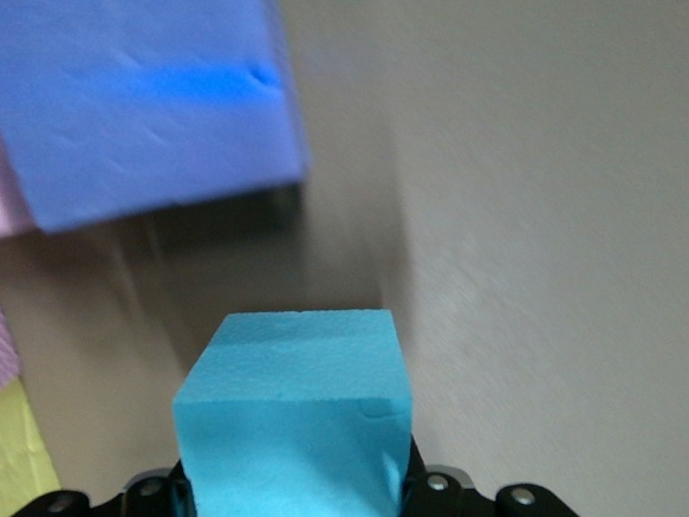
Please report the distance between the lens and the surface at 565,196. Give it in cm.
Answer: 16.3
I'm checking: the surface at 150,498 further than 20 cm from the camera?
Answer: no
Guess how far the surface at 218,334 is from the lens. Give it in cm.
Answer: 14.7
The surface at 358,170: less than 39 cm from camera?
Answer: yes
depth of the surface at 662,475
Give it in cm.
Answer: 19.8
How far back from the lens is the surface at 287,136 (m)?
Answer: 0.096
